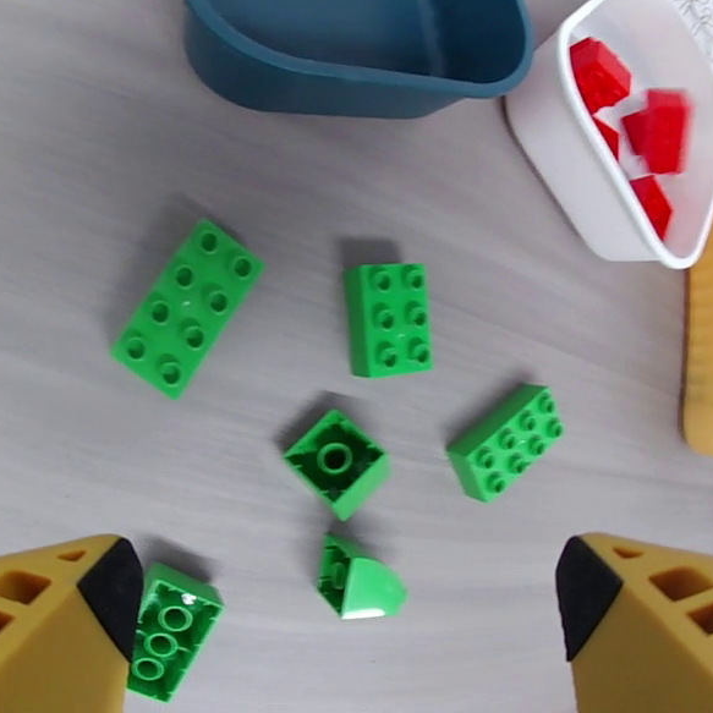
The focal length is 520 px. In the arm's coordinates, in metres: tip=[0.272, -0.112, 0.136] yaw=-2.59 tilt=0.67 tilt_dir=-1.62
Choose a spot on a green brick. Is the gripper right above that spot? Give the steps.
Green brick: pixel (385, 292)
Spot straight below the gripper: (207, 462)
Offset right in the picture ≈ 0.070 m
Offset up in the picture ≈ 0.071 m
Picture right, in the arm's axes = (cos(yaw), sin(yaw)) = (cos(-2.59), sin(-2.59)) = (-0.852, -0.524)
Picture up, in the arm's axes = (-sin(yaw), cos(yaw)) = (0.524, -0.852)
Move = offset right × picture right + offset up × picture up = 0.070 × (-0.852, -0.524) + 0.071 × (0.524, -0.852) = (-0.022, -0.097) m
Target = tip + move = (0.272, -0.112) + (-0.022, -0.097) = (0.250, -0.209) m
Distance to move = √((-0.022)² + (-0.097)²) = 0.099 m
Lined up (within 0.02 m)? 0.099 ≥ 0.02, so no
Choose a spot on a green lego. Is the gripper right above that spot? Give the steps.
Green lego: pixel (169, 336)
Spot straight below the gripper: (207, 462)
Offset right in the picture ≈ -0.018 m
Offset up in the picture ≈ 0.051 m
Picture right, in the arm's axes = (cos(yaw), sin(yaw)) = (cos(-2.59), sin(-2.59)) = (-0.852, -0.524)
Picture up, in the arm's axes = (-sin(yaw), cos(yaw)) = (0.524, -0.852)
Move = offset right × picture right + offset up × picture up = -0.018 × (-0.852, -0.524) + 0.051 × (0.524, -0.852) = (0.042, -0.034) m
Target = tip + move = (0.272, -0.112) + (0.042, -0.034) = (0.314, -0.146) m
Distance to move = √(0.042² + (-0.034)²) = 0.054 m
Lined up (within 0.02 m)? 0.054 ≥ 0.02, so no
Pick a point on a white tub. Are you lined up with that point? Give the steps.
White tub: pixel (634, 17)
Spot straight below the gripper: (207, 462)
Offset right in the picture ≈ 0.292 m
Offset up in the picture ≈ 0.309 m
Picture right, in the arm's axes = (cos(yaw), sin(yaw)) = (cos(-2.59), sin(-2.59)) = (-0.852, -0.524)
Picture up, in the arm's axes = (-sin(yaw), cos(yaw)) = (0.524, -0.852)
Move = offset right × picture right + offset up × picture up = 0.292 × (-0.852, -0.524) + 0.309 × (0.524, -0.852) = (-0.087, -0.416) m
Target = tip + move = (0.272, -0.112) + (-0.087, -0.416) = (0.185, -0.528) m
Distance to move = √((-0.087)² + (-0.416)²) = 0.425 m
Lined up (within 0.02 m)? 0.425 ≥ 0.02, so no
